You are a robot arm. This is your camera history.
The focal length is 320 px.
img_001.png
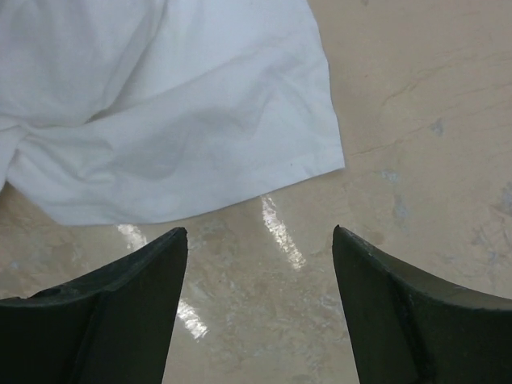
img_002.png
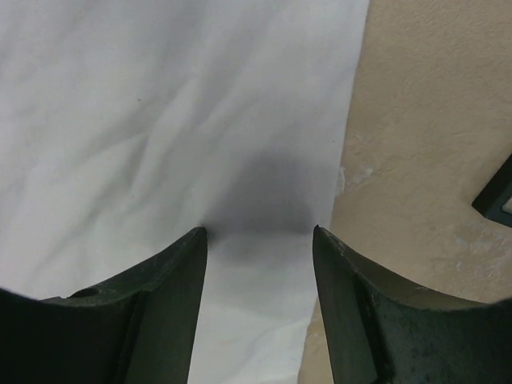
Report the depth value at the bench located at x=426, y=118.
Depth: 138 millimeters.
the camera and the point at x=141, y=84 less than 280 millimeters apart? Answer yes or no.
yes
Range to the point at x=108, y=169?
Maybe 132 millimeters.
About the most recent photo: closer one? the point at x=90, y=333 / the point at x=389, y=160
The point at x=90, y=333 is closest.
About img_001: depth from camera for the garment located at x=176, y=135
The garment located at x=176, y=135 sits about 265 millimeters away.
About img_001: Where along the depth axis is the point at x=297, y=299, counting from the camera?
Depth: 300 millimeters.
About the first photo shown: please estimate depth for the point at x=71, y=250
Looks like 277 millimeters.
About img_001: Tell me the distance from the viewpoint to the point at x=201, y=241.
289 millimeters from the camera.
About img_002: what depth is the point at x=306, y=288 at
178 millimeters.
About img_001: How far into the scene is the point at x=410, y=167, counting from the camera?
Approximately 310 millimeters.
